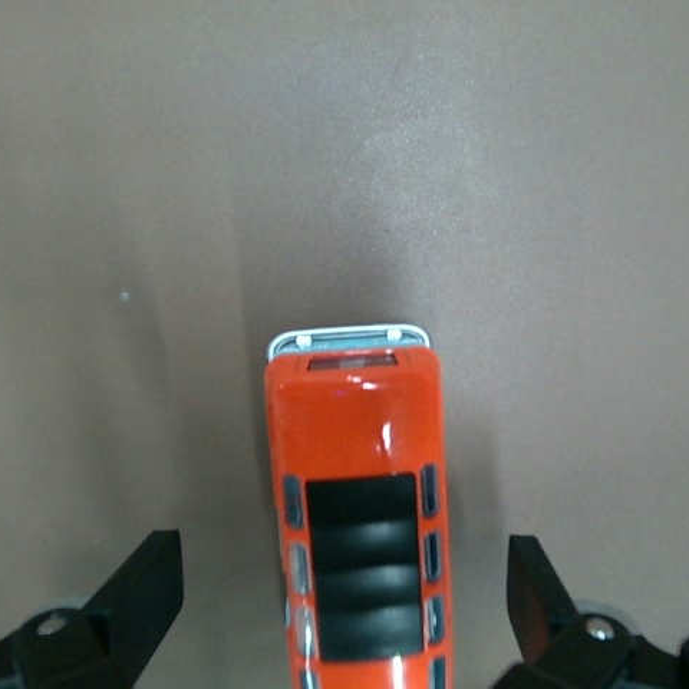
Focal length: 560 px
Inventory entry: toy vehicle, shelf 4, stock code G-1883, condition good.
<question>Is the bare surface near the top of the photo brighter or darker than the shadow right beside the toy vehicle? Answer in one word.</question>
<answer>Brighter</answer>
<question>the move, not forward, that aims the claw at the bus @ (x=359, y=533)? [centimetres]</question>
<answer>0.4 cm to the right and 1.5 cm up should do it.</answer>
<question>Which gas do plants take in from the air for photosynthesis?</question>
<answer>Plants take in carbon dioxide for photosynthesis.</answer>
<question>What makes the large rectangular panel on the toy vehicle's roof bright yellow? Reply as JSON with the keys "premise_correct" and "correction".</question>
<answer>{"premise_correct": false, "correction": "The large roof panel is black, not bright yellow."}</answer>
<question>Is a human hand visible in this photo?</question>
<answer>No, none is visible.</answer>
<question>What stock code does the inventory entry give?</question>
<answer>Stock code G-1883</answer>
